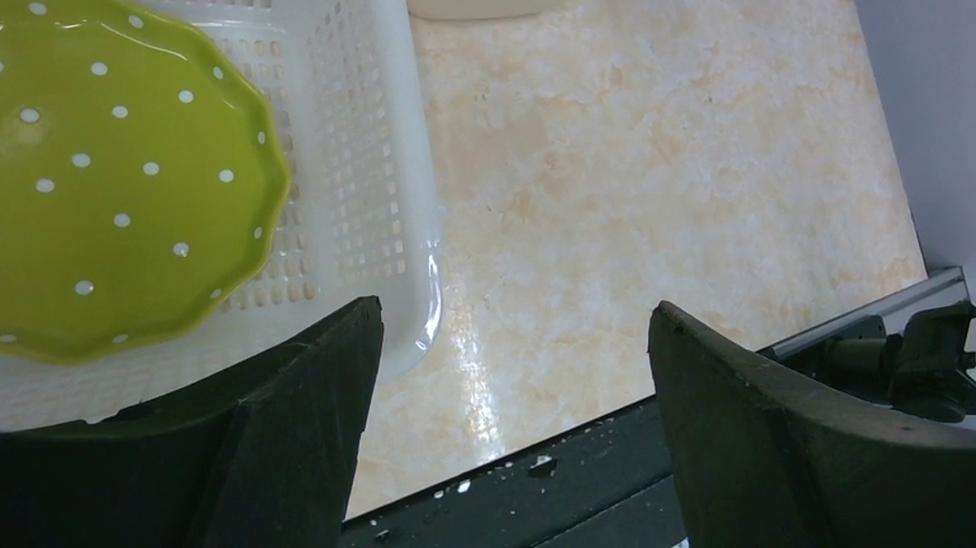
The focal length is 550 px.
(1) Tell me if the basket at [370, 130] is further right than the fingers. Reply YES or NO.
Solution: NO
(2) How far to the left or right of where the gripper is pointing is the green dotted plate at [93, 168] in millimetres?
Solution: left: 223 mm
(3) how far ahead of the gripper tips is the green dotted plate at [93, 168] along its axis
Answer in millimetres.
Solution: 135 mm
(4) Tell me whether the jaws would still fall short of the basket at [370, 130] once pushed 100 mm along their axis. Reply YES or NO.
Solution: YES
